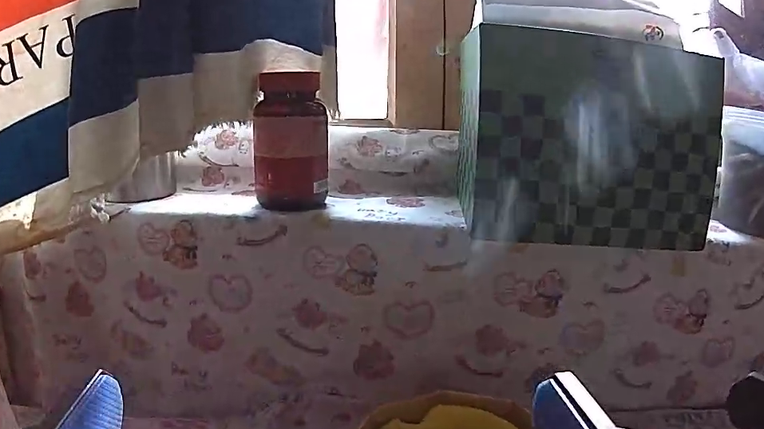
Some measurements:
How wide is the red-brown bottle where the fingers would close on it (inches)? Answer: 2.1
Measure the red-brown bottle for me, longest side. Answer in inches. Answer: 4.0
